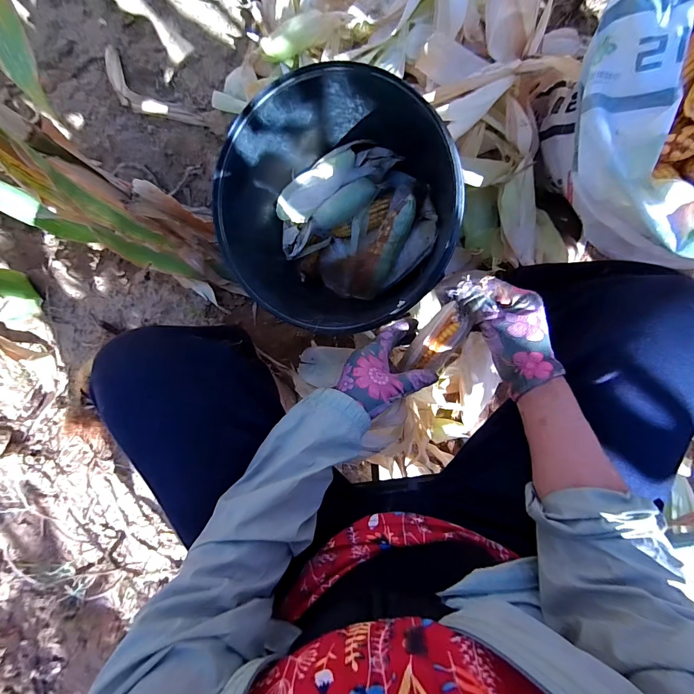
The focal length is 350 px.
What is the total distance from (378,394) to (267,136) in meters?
0.383

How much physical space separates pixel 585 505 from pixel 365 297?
0.491 metres

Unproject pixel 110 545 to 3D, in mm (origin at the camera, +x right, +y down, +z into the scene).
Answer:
(-547, 459, 810)

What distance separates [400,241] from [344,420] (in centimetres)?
39.4

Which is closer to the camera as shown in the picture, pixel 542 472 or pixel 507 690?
pixel 507 690

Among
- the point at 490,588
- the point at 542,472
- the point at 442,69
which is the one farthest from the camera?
the point at 442,69

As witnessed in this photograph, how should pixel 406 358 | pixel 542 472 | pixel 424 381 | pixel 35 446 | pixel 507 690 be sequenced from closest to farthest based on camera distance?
pixel 507 690 → pixel 542 472 → pixel 424 381 → pixel 406 358 → pixel 35 446

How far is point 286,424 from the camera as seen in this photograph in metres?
0.356

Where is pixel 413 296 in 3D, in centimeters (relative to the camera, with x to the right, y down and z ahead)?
(8.2, -6.1, 42.8)

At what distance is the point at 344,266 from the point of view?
0.691m

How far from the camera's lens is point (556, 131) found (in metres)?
0.582

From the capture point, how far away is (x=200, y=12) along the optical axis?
33.93 inches

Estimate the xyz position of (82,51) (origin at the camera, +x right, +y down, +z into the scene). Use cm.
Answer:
(-66.3, -74.0, 87.7)

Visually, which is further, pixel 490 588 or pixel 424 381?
pixel 424 381

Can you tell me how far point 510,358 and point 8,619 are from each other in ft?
4.004

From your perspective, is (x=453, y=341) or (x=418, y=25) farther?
(x=418, y=25)

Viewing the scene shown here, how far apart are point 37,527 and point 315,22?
1.244 m

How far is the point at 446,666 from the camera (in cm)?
17.8

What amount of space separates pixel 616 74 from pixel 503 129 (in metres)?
0.259

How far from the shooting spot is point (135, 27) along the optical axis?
872 millimetres

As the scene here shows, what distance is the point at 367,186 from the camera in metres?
0.611

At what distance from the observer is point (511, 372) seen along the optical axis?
33.2 cm

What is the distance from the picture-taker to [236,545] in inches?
11.28
